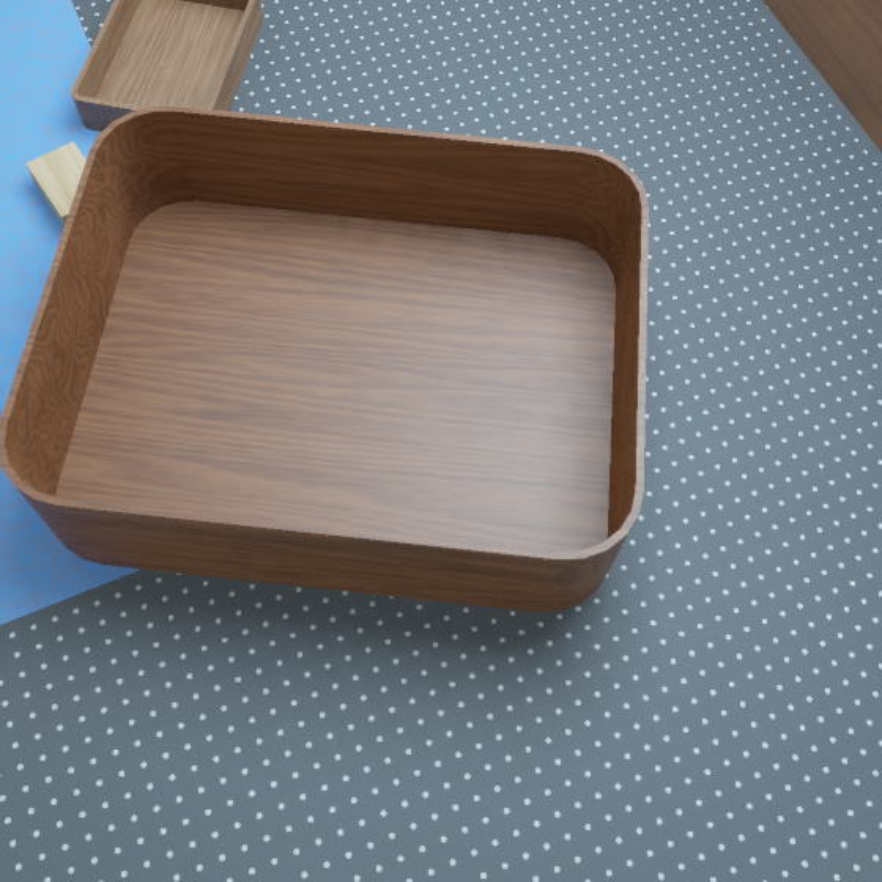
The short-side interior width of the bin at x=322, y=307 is 22.2cm.
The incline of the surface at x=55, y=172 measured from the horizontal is 0°.
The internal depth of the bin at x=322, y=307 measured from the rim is 7.3cm.
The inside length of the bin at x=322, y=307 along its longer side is 28.0cm.
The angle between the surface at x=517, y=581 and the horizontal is 90°.
